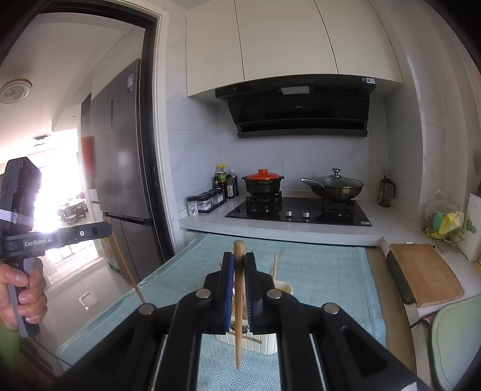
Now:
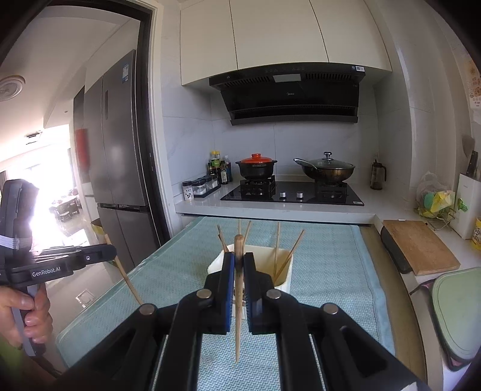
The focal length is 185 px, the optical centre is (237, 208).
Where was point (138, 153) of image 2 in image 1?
[142, 166]
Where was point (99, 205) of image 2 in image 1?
[104, 214]
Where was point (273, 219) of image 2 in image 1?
[277, 239]
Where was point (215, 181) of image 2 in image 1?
[221, 196]
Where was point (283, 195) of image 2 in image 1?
[289, 214]
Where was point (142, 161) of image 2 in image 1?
[147, 174]
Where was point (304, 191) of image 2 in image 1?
[310, 210]
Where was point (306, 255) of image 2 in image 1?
[309, 281]
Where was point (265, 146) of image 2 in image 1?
[272, 160]
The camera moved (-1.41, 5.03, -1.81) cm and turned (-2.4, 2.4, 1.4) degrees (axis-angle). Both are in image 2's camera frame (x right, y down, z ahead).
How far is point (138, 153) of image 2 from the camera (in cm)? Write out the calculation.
In image 1: (142, 166)
Lens distortion: too large to triangulate
Estimated depth ≈ 91.4 cm
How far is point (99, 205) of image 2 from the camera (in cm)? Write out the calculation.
In image 1: (104, 214)
Lens distortion: too large to triangulate
Estimated depth ≈ 132.2 cm
